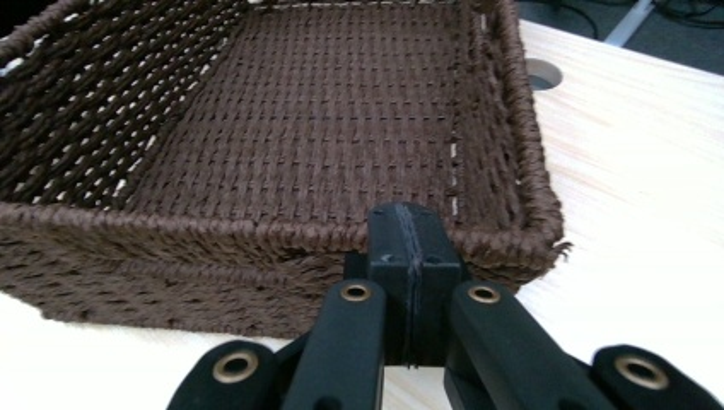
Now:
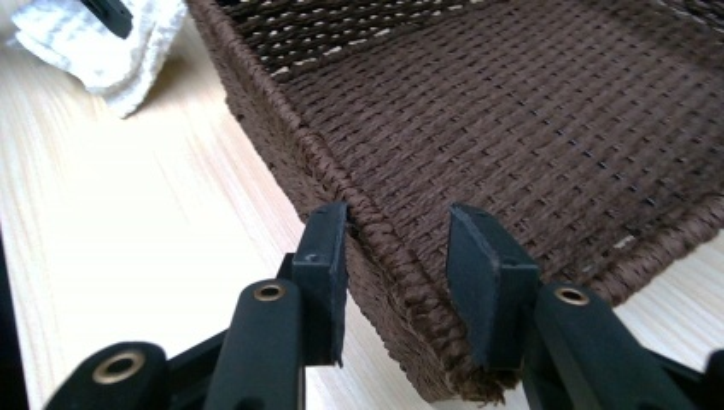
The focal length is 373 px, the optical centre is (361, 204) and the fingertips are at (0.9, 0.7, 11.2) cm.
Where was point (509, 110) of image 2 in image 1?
[310, 127]
